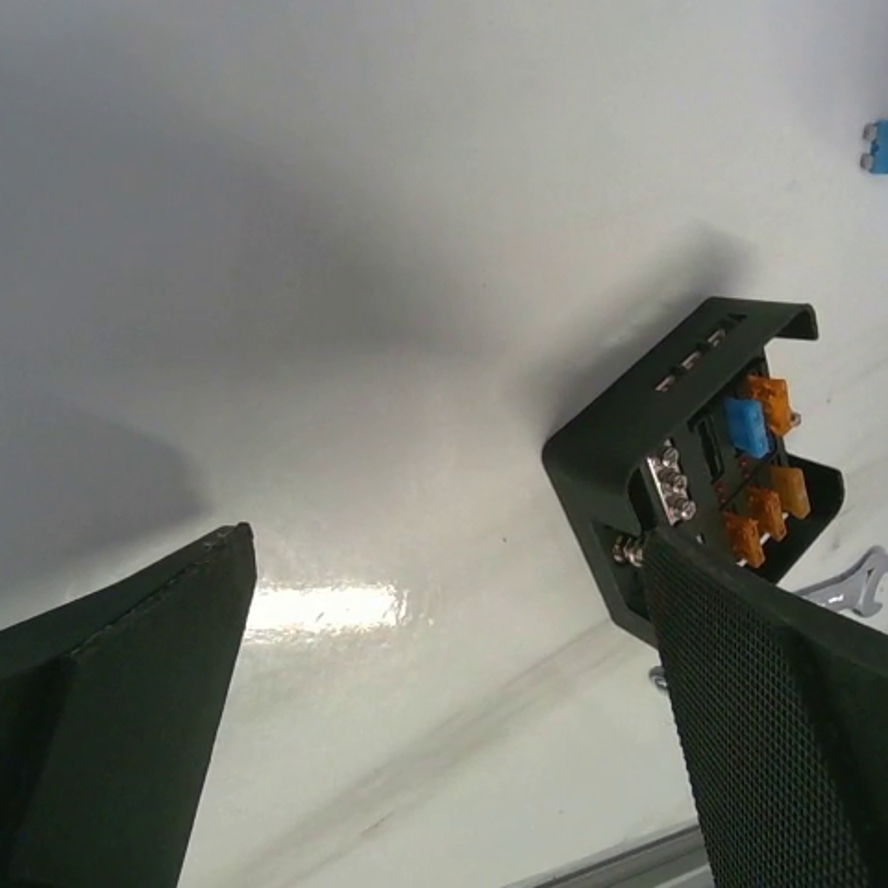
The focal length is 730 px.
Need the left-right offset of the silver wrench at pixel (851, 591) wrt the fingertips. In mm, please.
198 millimetres to the right
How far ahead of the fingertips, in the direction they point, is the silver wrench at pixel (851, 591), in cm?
Approx. 8.3 centimetres
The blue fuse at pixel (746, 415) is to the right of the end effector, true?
Yes
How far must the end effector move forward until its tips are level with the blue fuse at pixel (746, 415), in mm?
Approx. 59 millimetres
